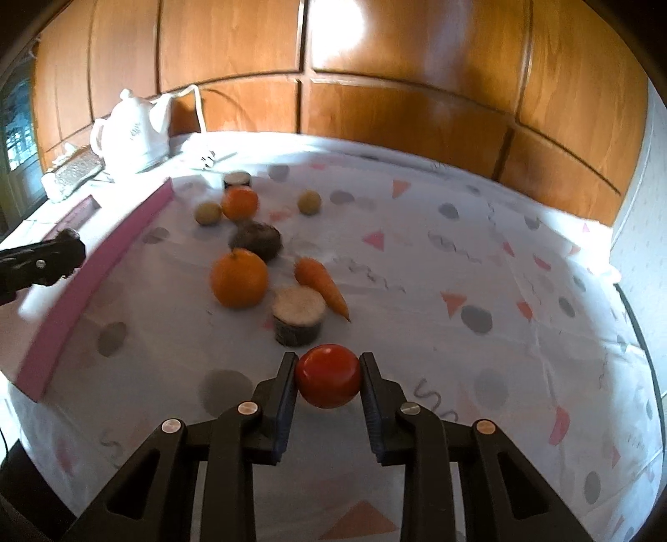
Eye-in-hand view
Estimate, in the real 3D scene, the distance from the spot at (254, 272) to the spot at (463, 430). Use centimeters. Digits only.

14

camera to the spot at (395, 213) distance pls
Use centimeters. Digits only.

28

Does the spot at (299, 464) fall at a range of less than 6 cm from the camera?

no

